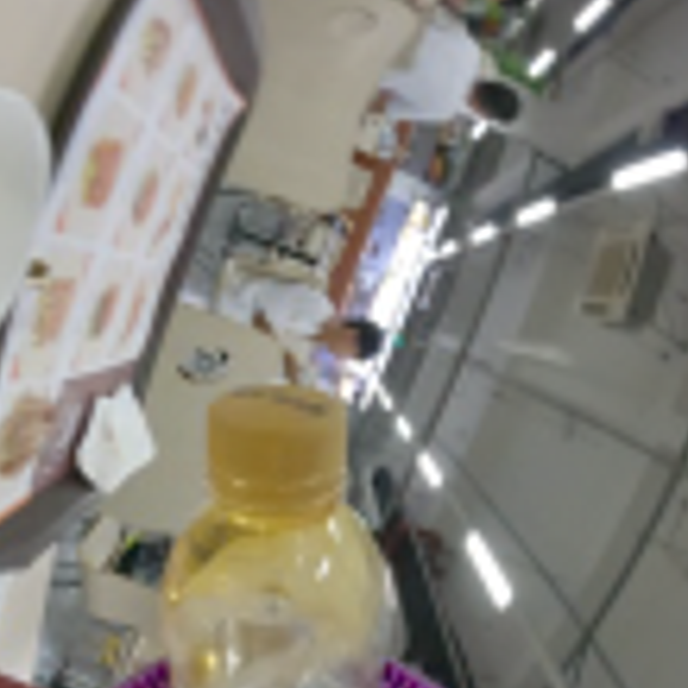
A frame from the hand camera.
### From the camera, how far is the plastic bottle at 268,602?
9.0 cm

### What distance is the surface at 22,34 from the camera at?
16.9 cm

### please estimate depth for the surface at 331,665
9.2 cm

### What is the distance between the camera and the long printed tray at 129,192?
33.7 cm

### Could you work out the distance between the long printed tray at 129,192 and the plastic bottle at 268,602?
31.5 cm

### Camera distance of the surface at 609,470?
403.9 cm

